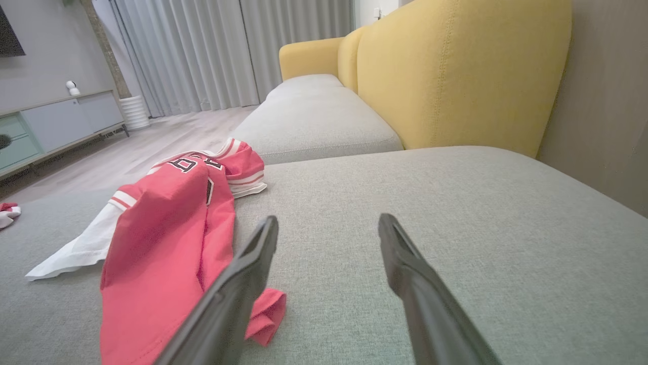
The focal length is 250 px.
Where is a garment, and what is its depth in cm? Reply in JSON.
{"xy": [167, 223], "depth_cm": 24.7}
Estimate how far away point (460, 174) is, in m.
0.363
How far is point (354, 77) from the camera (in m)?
1.631
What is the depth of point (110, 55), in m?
2.777
